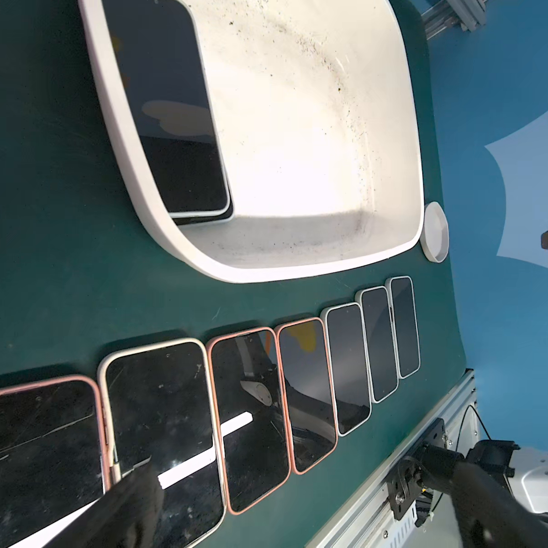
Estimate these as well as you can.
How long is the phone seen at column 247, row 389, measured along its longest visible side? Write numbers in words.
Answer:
six inches
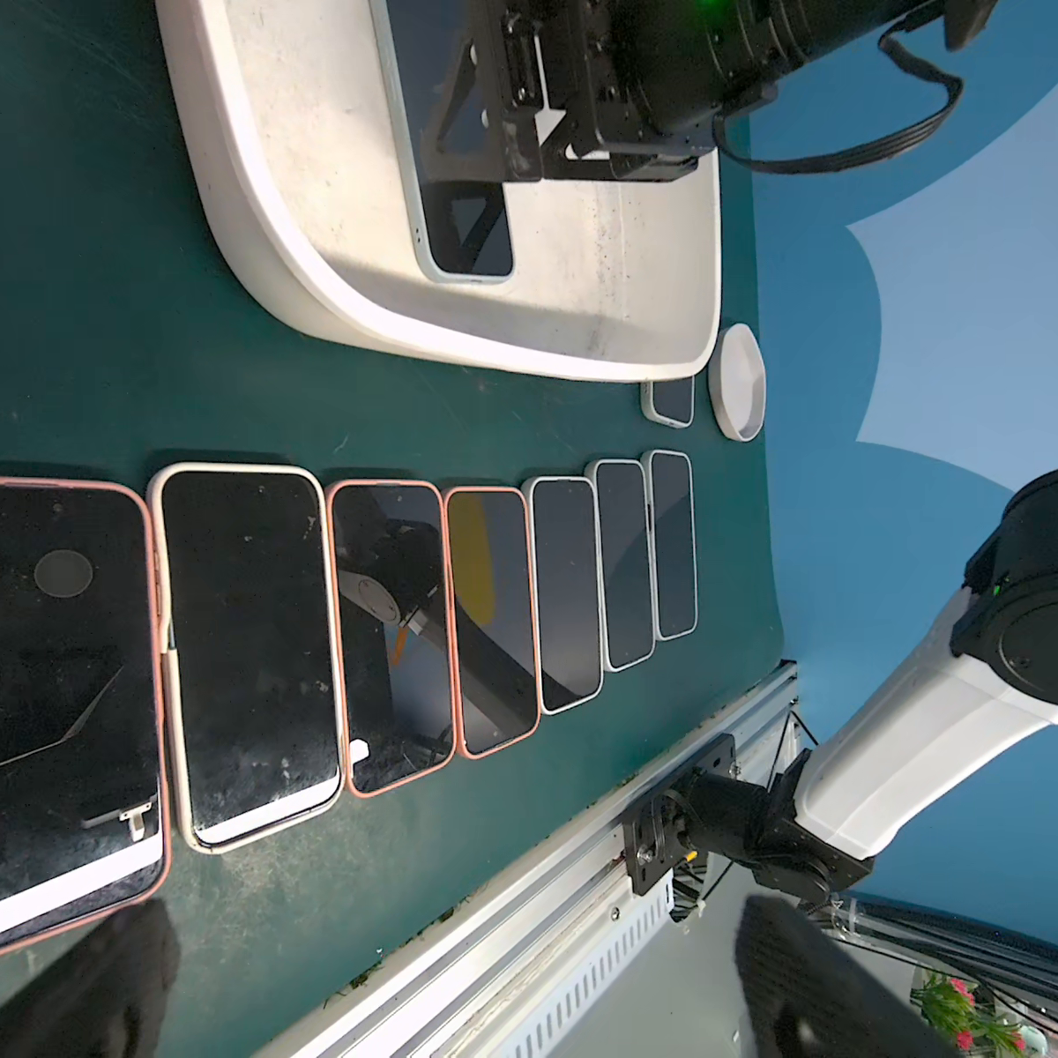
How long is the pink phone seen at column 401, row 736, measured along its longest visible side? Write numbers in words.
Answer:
six inches
